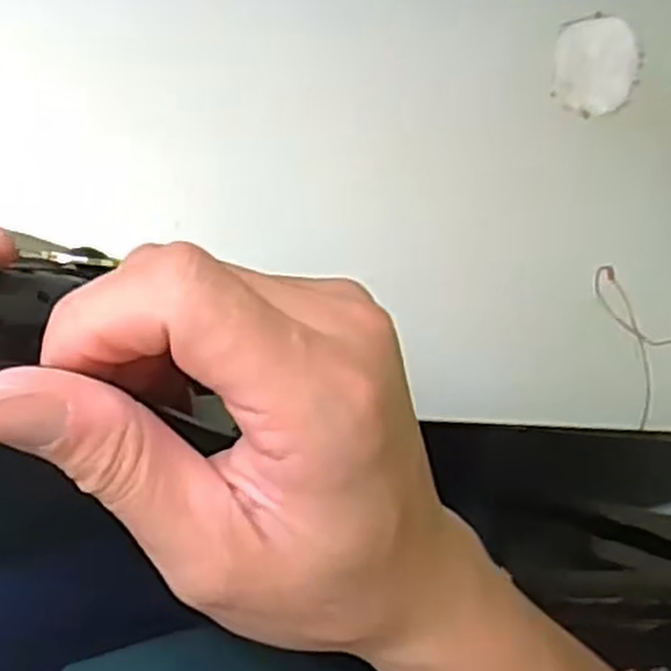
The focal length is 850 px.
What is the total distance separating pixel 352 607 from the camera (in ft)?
0.694

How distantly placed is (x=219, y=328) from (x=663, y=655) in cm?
61.3

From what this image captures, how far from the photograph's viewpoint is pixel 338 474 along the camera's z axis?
0.187m

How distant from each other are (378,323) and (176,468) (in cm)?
5.9

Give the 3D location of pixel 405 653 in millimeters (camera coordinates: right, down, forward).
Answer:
(18, 85, 229)

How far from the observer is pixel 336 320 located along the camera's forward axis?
198mm

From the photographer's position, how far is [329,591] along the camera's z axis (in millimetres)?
205

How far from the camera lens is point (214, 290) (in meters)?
0.174

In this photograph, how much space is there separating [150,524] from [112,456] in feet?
0.064

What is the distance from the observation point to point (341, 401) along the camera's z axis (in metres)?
0.183

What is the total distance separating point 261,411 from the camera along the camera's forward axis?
18.0 centimetres

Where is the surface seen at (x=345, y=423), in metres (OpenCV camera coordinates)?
(0.001, 0.019, 0.183)

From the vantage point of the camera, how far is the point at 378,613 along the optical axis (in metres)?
0.216

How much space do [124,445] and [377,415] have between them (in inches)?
2.21

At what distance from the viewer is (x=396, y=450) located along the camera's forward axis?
0.200m

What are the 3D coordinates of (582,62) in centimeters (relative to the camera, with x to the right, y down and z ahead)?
(11.4, -12.9, 42.9)
